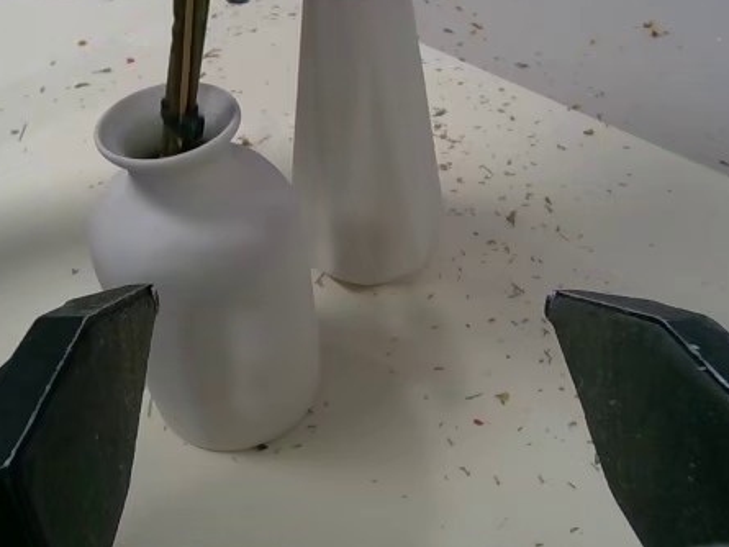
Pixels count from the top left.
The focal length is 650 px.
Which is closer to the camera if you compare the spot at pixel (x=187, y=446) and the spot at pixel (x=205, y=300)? spot at pixel (x=205, y=300)
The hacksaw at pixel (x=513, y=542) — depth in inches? no hacksaw visible
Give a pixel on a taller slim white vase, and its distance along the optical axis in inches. (x=367, y=128), 11 inches
